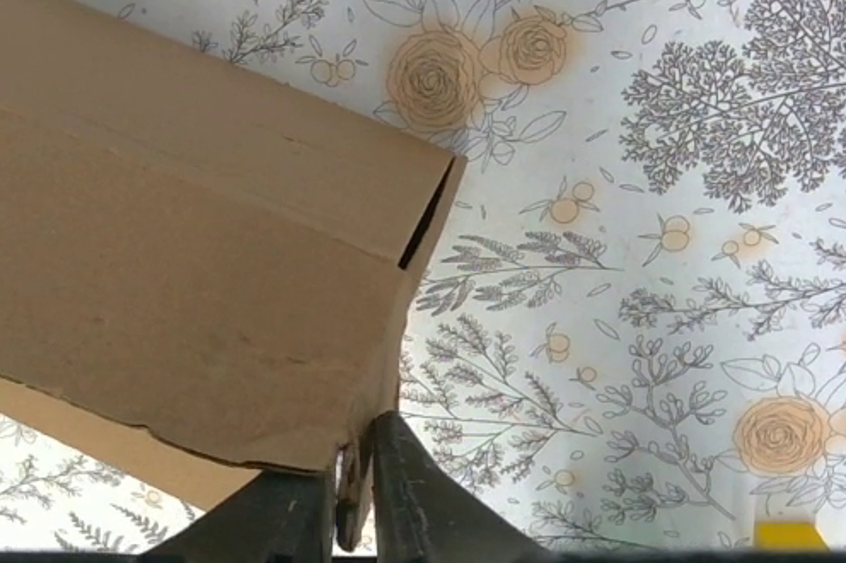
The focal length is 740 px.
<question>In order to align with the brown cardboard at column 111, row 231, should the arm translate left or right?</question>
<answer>Left, I think.</answer>
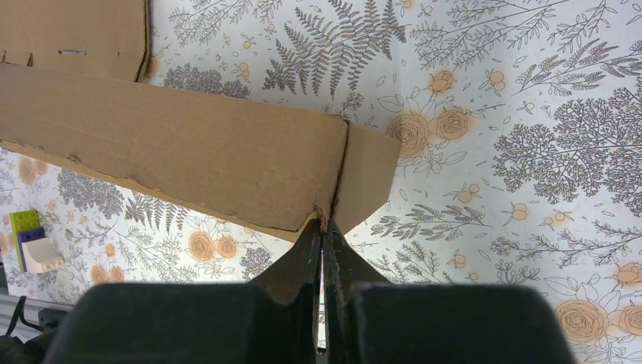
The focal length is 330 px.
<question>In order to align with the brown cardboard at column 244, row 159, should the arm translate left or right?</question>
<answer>Left, I think.</answer>
